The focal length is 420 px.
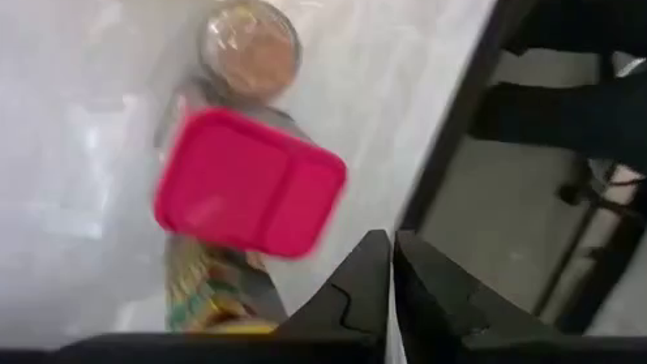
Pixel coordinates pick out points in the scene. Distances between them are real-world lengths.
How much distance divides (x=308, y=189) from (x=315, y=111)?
8.0 centimetres

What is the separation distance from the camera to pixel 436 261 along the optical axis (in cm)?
8.3

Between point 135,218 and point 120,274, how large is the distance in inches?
1.38

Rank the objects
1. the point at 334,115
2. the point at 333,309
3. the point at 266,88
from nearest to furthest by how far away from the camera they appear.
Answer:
the point at 333,309
the point at 266,88
the point at 334,115

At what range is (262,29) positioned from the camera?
0.170 meters

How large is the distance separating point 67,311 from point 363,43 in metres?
0.220

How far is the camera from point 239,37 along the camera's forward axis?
0.169 meters

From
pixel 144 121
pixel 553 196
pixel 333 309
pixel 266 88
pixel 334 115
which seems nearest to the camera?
pixel 333 309

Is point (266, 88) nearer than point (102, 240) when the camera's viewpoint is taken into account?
Yes

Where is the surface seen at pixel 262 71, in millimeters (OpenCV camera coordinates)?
(-25, -46, 176)

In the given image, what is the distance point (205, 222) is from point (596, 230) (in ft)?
4.690

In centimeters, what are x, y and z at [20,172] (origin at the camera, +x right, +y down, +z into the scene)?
(-14.2, -0.4, 20.8)

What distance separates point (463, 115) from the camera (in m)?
0.278

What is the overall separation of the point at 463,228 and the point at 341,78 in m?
0.962

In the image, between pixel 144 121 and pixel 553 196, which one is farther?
pixel 553 196

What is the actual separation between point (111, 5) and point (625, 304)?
1.623m

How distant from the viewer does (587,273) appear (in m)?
1.323

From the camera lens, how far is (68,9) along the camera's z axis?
0.190 meters

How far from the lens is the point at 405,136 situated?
268mm

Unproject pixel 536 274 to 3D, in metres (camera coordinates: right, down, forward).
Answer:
(0.672, 0.291, 1.282)

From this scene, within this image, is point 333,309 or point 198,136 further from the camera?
point 198,136

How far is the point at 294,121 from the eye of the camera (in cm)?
24.1

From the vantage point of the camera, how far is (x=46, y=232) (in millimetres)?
222
